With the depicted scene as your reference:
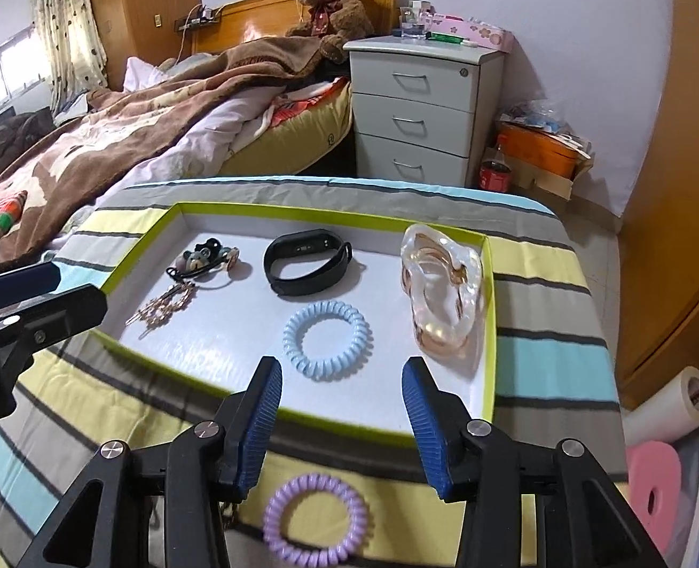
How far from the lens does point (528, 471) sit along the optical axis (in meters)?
0.063

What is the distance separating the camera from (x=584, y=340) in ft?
0.639

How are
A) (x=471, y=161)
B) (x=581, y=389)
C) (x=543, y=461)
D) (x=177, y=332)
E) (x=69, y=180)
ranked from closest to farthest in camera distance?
(x=543, y=461), (x=581, y=389), (x=177, y=332), (x=69, y=180), (x=471, y=161)

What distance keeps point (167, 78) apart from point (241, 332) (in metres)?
1.670

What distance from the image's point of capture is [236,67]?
3.026 ft

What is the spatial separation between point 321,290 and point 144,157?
24.80 inches

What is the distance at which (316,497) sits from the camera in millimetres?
144

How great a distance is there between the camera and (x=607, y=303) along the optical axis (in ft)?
2.666

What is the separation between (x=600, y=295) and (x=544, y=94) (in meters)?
0.744

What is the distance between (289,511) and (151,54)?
91.31 inches

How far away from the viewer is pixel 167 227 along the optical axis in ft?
0.896

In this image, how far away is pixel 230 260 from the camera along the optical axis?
248mm

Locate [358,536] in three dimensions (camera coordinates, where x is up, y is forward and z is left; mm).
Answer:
(-122, 125, -5)

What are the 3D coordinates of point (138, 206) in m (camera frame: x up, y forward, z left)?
(0.099, 0.349, 0.268)

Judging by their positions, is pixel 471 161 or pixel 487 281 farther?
pixel 471 161

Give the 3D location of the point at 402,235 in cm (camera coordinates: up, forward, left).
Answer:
(3.7, 24.6, -4.0)

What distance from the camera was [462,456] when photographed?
71 mm

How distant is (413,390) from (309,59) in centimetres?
113.9

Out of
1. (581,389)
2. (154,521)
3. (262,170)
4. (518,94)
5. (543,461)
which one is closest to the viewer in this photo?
(543,461)

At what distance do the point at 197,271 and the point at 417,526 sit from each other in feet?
0.746

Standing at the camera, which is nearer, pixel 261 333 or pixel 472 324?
pixel 472 324

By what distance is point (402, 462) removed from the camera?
6.14 inches
